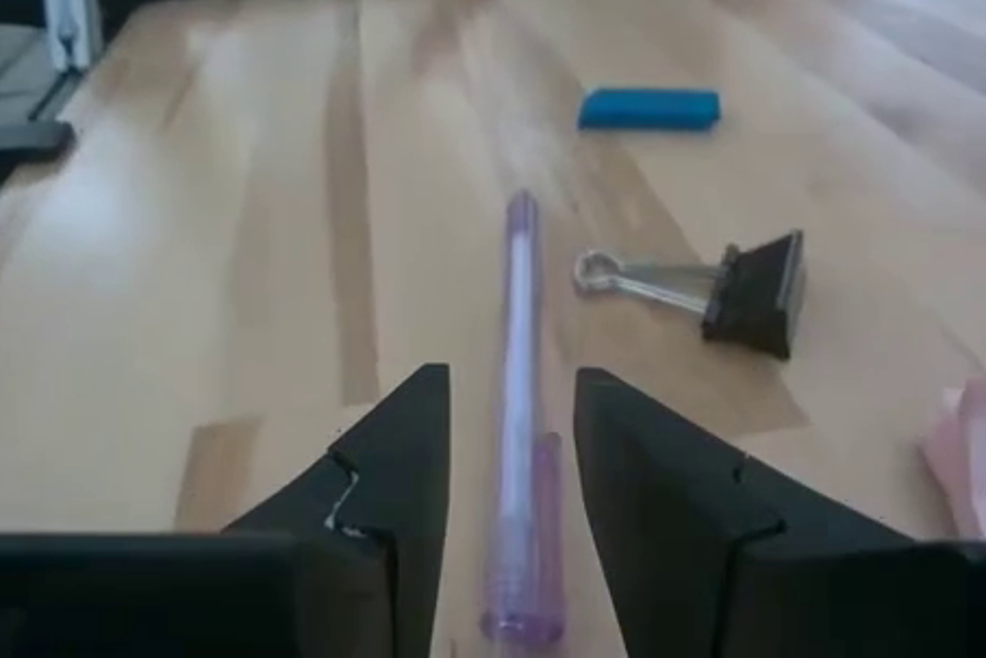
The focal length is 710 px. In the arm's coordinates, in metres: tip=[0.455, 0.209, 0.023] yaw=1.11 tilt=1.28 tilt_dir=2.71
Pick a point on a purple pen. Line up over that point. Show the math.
Purple pen: pixel (520, 418)
Spot straight below the gripper: (521, 525)
Error right in the image ≈ 0.002 m
Error up in the image ≈ 0.025 m
Image right, in the arm's axes = (cos(yaw), sin(yaw)) = (cos(1.11), sin(1.11)) = (0.445, 0.896)
Image up, in the arm's axes = (-sin(yaw), cos(yaw)) = (-0.896, 0.445)
Move = error right × image right + error up × image up = 0.002 × (0.445, 0.896) + 0.025 × (-0.896, 0.445) = (-0.022, 0.013) m
Target = tip + move = (0.455, 0.209) + (-0.022, 0.013) = (0.433, 0.222) m
Length of the move = √((-0.022)² + 0.013²) = 0.026 m
Already lined up (within 0.02 m)? 0.026 ≥ 0.02, so no
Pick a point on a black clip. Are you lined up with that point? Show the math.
Black clip: pixel (722, 289)
Spot straight below the gripper: (521, 525)
Error right in the image ≈ 0.055 m
Error up in the image ≈ 0.061 m
Image right, in the arm's axes = (cos(yaw), sin(yaw)) = (cos(1.11), sin(1.11)) = (0.445, 0.896)
Image up, in the arm's axes = (-sin(yaw), cos(yaw)) = (-0.896, 0.445)
Move = error right × image right + error up × image up = 0.055 × (0.445, 0.896) + 0.061 × (-0.896, 0.445) = (-0.030, 0.076) m
Target = tip + move = (0.455, 0.209) + (-0.030, 0.076) = (0.425, 0.285) m
Length of the move = √((-0.030)² + 0.076²) = 0.082 m
Lined up (within 0.02 m)? 0.082 ≥ 0.02, so no
